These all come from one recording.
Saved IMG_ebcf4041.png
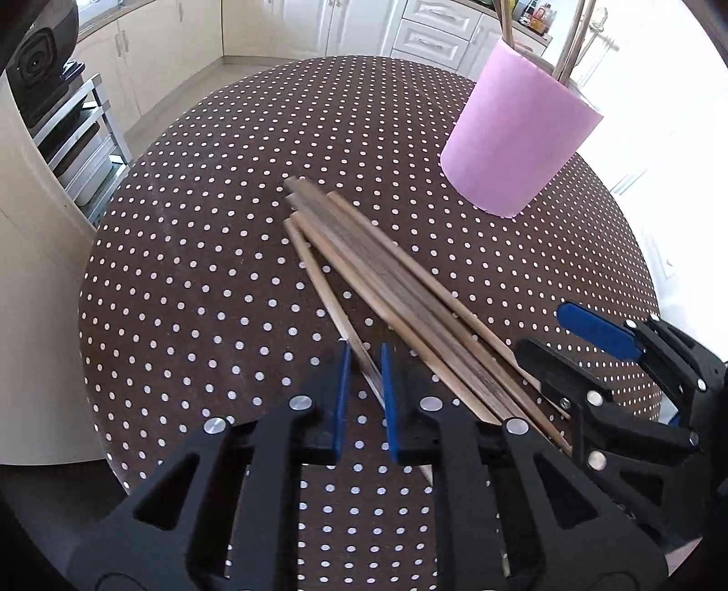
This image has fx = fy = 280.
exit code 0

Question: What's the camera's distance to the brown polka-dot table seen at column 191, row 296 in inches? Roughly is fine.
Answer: 6

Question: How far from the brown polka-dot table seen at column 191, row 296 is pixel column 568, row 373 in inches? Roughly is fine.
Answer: 8

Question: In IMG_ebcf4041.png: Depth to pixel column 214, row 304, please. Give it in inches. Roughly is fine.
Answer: 6

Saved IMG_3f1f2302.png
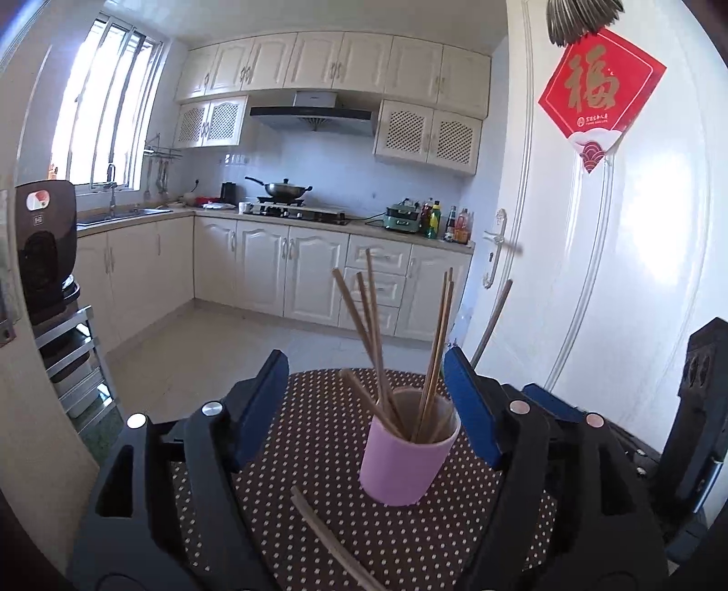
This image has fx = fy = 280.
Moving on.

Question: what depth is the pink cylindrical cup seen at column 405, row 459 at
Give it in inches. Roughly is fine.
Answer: 8

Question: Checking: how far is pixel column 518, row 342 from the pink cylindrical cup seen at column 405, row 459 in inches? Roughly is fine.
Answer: 22

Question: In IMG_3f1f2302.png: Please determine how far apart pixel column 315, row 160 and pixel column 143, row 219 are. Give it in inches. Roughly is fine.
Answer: 55

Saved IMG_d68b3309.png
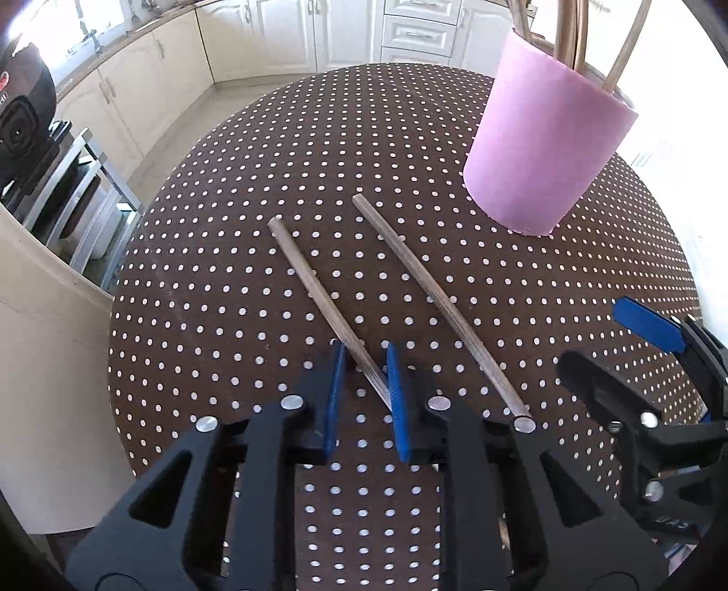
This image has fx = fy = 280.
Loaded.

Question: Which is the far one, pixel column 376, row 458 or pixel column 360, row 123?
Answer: pixel column 360, row 123

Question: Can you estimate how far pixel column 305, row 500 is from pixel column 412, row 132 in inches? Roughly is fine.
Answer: 12

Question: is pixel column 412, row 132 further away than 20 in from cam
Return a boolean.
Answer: false

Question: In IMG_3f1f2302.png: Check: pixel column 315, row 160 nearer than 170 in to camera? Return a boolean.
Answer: true

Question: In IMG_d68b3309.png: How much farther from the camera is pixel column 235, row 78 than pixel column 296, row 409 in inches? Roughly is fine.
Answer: 54

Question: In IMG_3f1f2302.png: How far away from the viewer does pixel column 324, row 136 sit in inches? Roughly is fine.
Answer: 80

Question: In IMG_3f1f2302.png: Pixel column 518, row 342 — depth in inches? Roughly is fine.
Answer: 25

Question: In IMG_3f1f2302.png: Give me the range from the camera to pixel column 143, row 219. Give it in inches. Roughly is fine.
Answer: 49

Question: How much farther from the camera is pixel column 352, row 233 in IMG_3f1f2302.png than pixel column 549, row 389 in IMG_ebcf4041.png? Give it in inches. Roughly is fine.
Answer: 66

